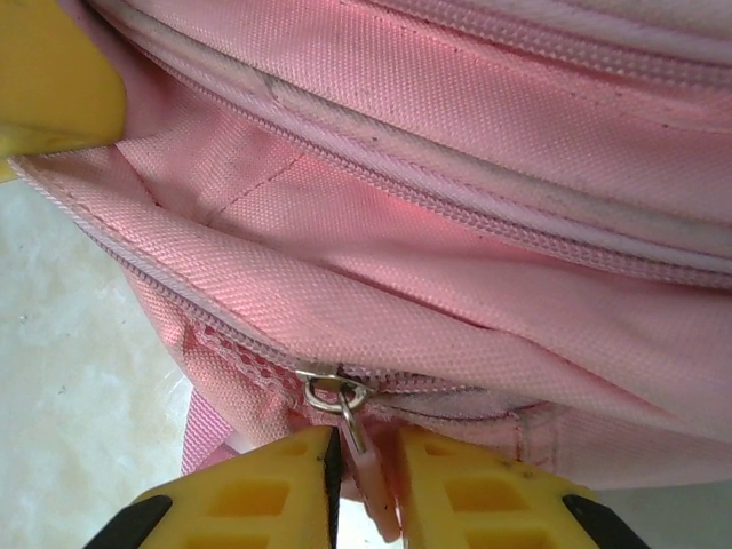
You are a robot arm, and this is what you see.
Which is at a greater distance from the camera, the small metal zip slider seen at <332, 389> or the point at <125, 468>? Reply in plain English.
The point at <125, 468> is further away.
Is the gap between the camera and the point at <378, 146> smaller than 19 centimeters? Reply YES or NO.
YES.
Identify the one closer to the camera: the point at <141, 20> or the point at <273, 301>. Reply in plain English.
the point at <273, 301>
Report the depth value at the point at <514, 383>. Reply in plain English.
6.7 centimeters, roughly.
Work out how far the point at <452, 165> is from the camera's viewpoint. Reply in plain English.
Around 7.8 centimeters.
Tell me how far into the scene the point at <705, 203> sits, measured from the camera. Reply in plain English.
6.9 centimeters or so.
